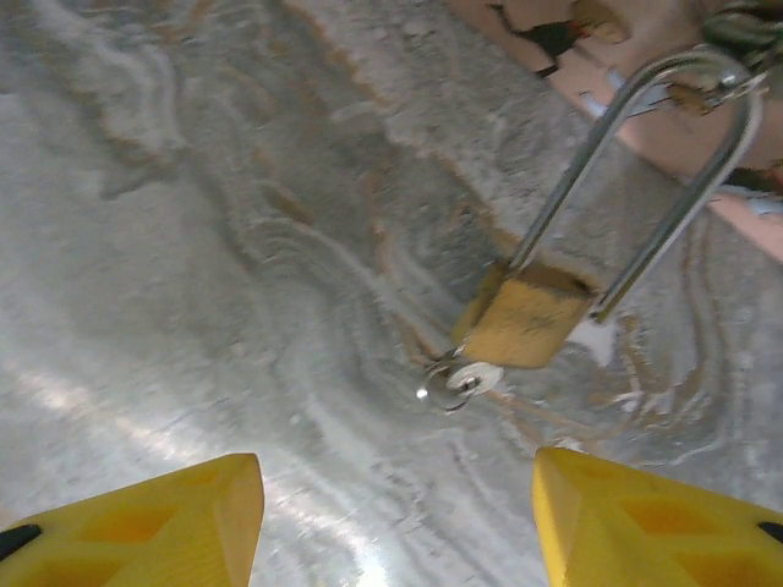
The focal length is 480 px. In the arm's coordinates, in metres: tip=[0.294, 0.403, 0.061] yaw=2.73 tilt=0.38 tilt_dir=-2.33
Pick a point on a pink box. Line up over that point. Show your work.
Pink box: pixel (685, 86)
Going straight down, the gripper lands at: (377, 409)
Gap right in the image ≈ 0.062 m
Gap up in the image ≈ 0.077 m
Image right, in the arm's axes = (cos(yaw), sin(yaw)) = (cos(2.73), sin(2.73)) = (-0.916, 0.400)
Image up, in the arm's axes = (-sin(yaw), cos(yaw)) = (-0.400, -0.916)
Move = gap right * image right + gap up * image up = 0.062 * (-0.916, 0.400) + 0.077 * (-0.400, -0.916) = (-0.088, -0.046) m
Goal = tip + move = (0.294, 0.403) + (-0.088, -0.046) = (0.206, 0.357) m
Distance to move = sqrt((-0.088)^2 + (-0.046)^2) = 0.099 m
Lined up before the move (within 0.02 m)? 0.099 >= 0.02, so no
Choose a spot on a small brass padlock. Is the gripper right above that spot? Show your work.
Small brass padlock: pixel (529, 321)
Going straight down, the gripper lands at: (377, 409)
Gap right in the image ≈ 0.035 m
Gap up in the image ≈ 0.026 m
Image right, in the arm's axes = (cos(yaw), sin(yaw)) = (cos(2.73), sin(2.73)) = (-0.916, 0.400)
Image up, in the arm's axes = (-sin(yaw), cos(yaw)) = (-0.400, -0.916)
Move = gap right * image right + gap up * image up = 0.035 * (-0.916, 0.400) + 0.026 * (-0.400, -0.916) = (-0.042, -0.010) m
Goal = tip + move = (0.294, 0.403) + (-0.042, -0.010) = (0.252, 0.393) m
Distance to move = sqrt((-0.042)^2 + (-0.010)^2) = 0.043 m
Lined up (within 0.02 m)? 0.043 >= 0.02, so no
